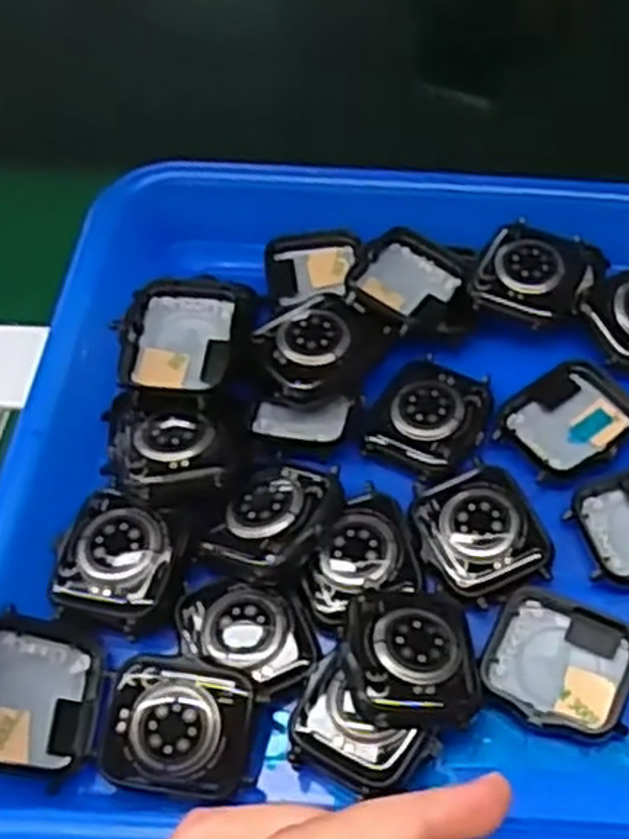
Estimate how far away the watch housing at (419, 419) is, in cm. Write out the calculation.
Endpoints: (379, 395), (480, 443)
Physical size ≈ 3.7 cm
Apparent size = √((480 − 379)² + (443 − 395)²) = 112 px
Focal length ≈ 950 px
Depth = focal length × physical size ÷ apparent size = 950 × 3.7 ÷ 112 = 31.4 cm
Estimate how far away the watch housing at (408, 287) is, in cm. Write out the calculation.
Endpoints: (362, 251), (469, 316)
Physical size ≈ 4.4 cm
Apparent size = √((469 − 362)² + (316 − 251)²) = 125 px
Depth = focal length × physical size ÷ apparent size = 950 × 4.4 ÷ 125 = 33.4 cm
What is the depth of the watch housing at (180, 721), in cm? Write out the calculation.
Endpoints: (103, 730), (258, 730)
Physical size ≈ 4.3 cm
Apparent size = 258 − 103 = 155 px
Depth = focal length × physical size ÷ apparent size = 950 × 4.3 ÷ 155 = 26.4 cm
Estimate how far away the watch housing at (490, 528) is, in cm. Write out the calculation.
Endpoints: (453, 477), (505, 595)
Physical size ≈ 4.0 cm
Apparent size = √((505 − 453)² + (595 − 477)²) = 129 px
Depth = focal length × physical size ÷ apparent size = 950 × 4.0 ÷ 129 = 29.5 cm
